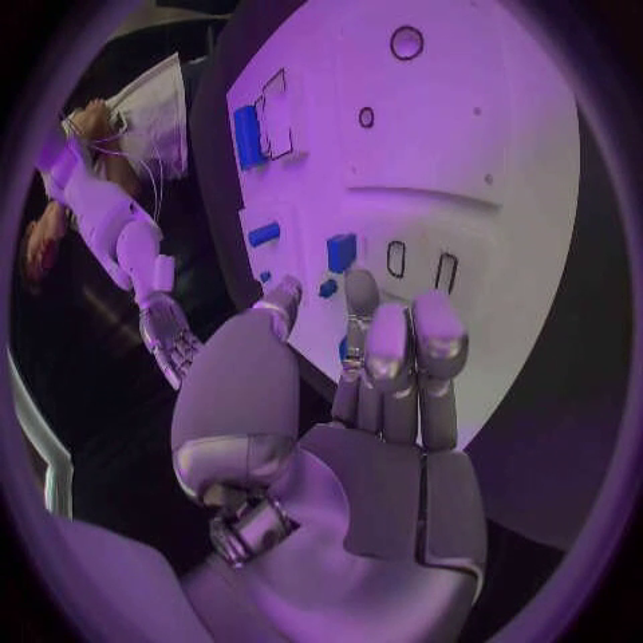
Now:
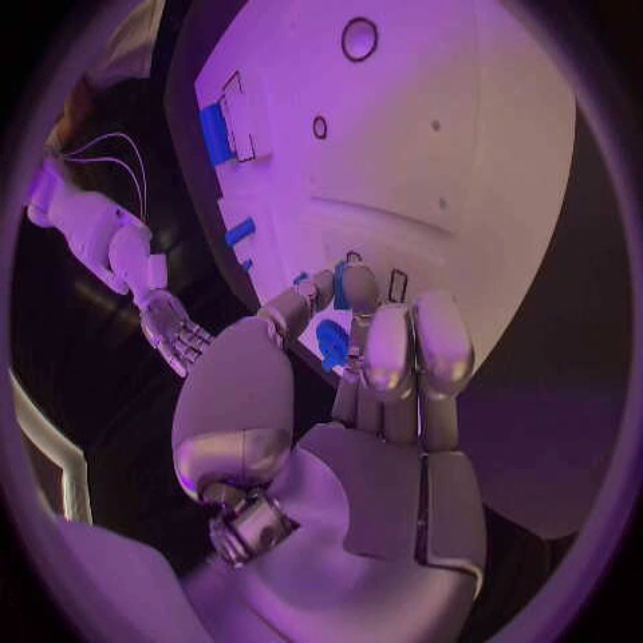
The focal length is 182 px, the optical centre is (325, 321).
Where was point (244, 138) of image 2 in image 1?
[282, 133]
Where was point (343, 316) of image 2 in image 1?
hidden
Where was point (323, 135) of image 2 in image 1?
[370, 124]
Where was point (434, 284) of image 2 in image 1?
[483, 264]
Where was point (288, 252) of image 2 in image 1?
[315, 257]
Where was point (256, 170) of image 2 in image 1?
[287, 172]
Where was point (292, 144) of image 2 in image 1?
[333, 137]
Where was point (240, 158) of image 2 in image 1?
[275, 155]
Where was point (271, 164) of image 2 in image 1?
[305, 162]
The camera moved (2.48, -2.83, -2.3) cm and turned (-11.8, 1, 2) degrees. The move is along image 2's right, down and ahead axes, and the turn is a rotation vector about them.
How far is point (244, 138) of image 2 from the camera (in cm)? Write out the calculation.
In image 1: (282, 133)
Lens distortion: too large to triangulate
Depth ~ 11.7 cm
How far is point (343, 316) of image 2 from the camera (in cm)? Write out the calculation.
In image 1: hidden, so can't triangulate
Depth ~ 19.4 cm
